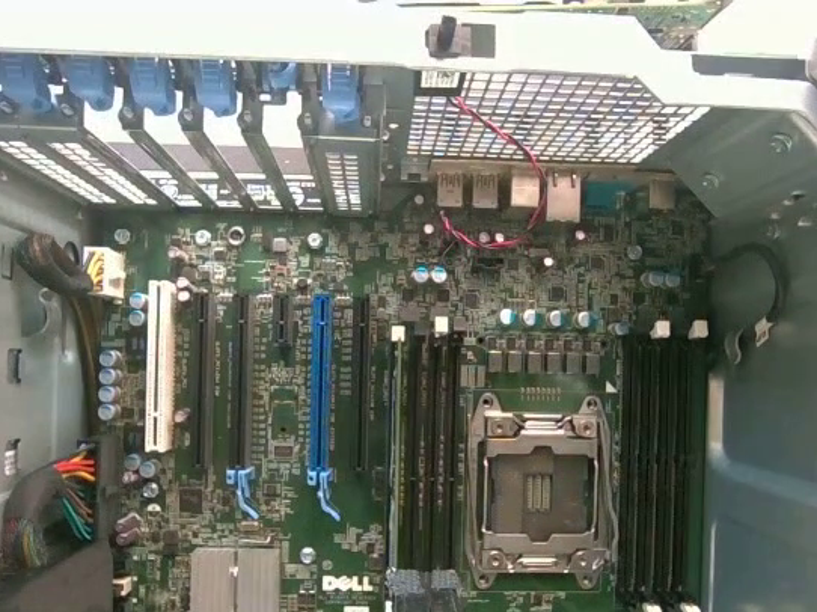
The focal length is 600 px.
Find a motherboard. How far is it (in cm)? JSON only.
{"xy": [350, 400], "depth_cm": 30.7}
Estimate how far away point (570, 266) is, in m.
0.317
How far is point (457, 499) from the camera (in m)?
0.313
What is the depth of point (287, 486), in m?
0.311
